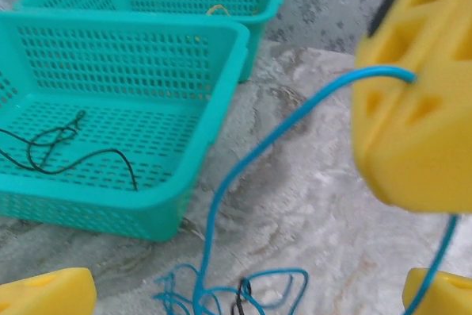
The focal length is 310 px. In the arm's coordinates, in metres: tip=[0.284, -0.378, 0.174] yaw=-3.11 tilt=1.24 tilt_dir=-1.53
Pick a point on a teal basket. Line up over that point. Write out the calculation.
Teal basket: pixel (153, 81)
Where the gripper would land: below the picture
Offset right in the picture: about -0.127 m
Offset up in the picture: about 0.323 m
Picture right, in the arm's axes = (cos(yaw), sin(yaw)) = (cos(-3.11), sin(-3.11)) = (-1.000, -0.032)
Picture up, in the arm's axes = (-sin(yaw), cos(yaw)) = (0.032, -1.000)
Move = offset right * picture right + offset up * picture up = -0.127 * (-1.000, -0.032) + 0.323 * (0.032, -1.000) = (0.137, -0.319) m
Target = tip + move = (0.284, -0.378) + (0.137, -0.319) = (0.421, -0.697) m
Length of the move = sqrt(0.137^2 + (-0.319)^2) = 0.347 m
Lined up already (within 0.02 m)? 0.347 >= 0.02, so no
